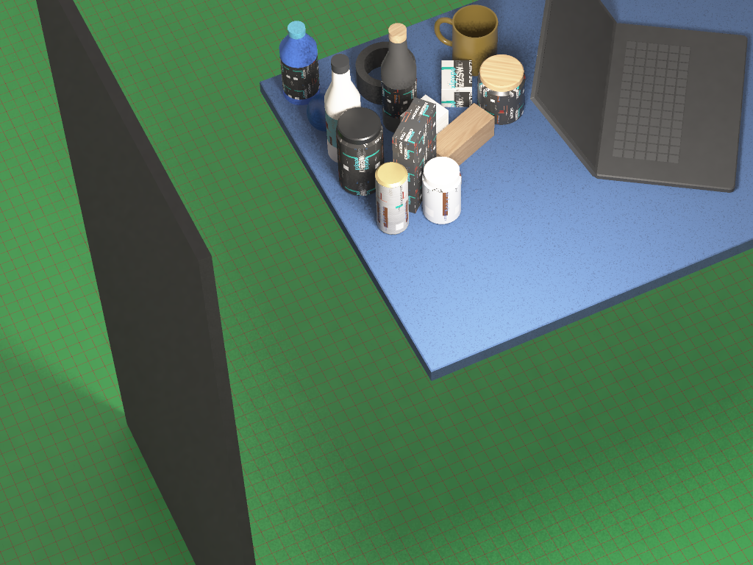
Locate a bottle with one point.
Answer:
[397,78]

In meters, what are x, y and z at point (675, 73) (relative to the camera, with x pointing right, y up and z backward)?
(0.520, 0.362, -4.001)

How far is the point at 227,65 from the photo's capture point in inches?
205.98

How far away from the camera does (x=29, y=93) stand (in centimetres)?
519.8

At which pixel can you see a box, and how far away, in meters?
(457, 83), 3.955 meters

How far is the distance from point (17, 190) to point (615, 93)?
1602 millimetres

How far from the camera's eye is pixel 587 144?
3871mm

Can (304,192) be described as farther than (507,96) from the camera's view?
Yes

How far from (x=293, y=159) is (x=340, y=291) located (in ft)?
1.235

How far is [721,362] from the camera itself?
4720mm

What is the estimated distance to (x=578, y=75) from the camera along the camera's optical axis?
3897mm

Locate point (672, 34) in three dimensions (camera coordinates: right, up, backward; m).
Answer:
(0.522, 0.436, -4.055)

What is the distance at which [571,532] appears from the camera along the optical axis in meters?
4.496

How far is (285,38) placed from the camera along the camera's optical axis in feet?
12.828

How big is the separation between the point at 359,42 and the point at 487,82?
1.411 metres

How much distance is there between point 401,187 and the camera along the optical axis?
373.2cm

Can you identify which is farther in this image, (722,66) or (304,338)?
(304,338)

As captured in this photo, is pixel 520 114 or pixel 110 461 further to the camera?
pixel 110 461

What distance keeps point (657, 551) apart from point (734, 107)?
971 millimetres
